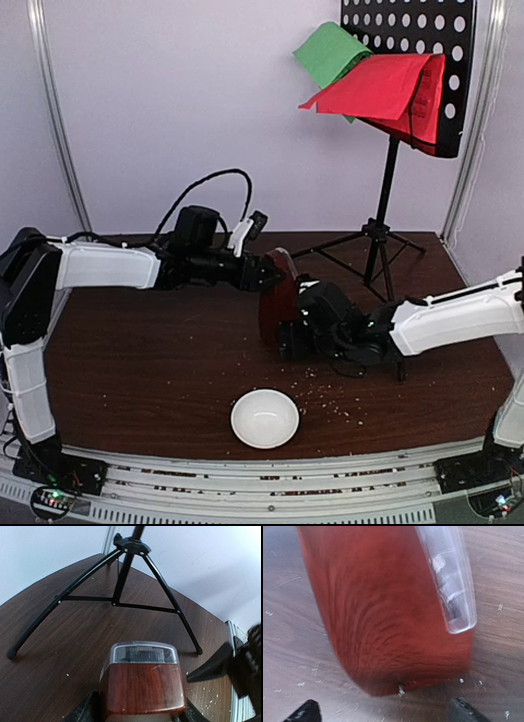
[INFO] less depth (the metronome at [384, 605] vs the point at [400, 716]): The metronome at [384, 605].
[INFO] range to the point at [474, 635]: 186 mm.
[INFO] farther of the point at [383, 669] and the point at [276, 718]: The point at [276, 718].
[INFO] camera proximity the point at [405, 559] vs the point at [450, 682]: The point at [405, 559].
[INFO] the point at [487, 581] z-depth: 208 mm.
[INFO] line length the point at [383, 669] to the metronome at [384, 605]: 52 mm.
